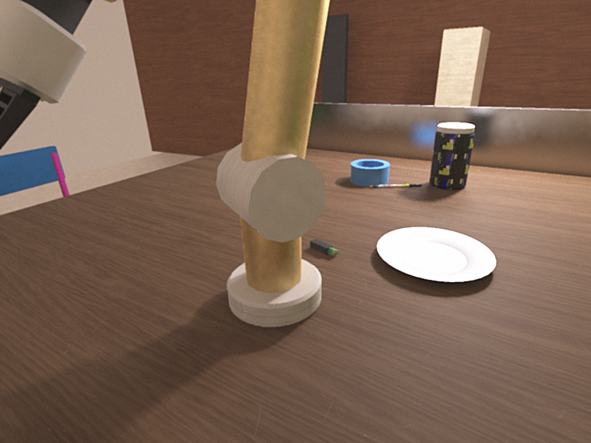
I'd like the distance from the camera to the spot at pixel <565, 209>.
It's roughly 74.8 cm from the lens.
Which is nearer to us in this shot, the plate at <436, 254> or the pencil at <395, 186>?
The plate, it seems.
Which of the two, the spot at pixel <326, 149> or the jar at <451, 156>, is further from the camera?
The spot at pixel <326, 149> is the more distant one.
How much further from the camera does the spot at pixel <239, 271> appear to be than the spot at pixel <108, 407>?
The spot at pixel <239, 271> is farther by 15.4 cm.
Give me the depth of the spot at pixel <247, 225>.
I'd estimate 41.6 cm.
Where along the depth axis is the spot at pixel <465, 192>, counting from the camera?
Maybe 86.5 cm.
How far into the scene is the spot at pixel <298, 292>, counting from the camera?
Approximately 44.1 cm.
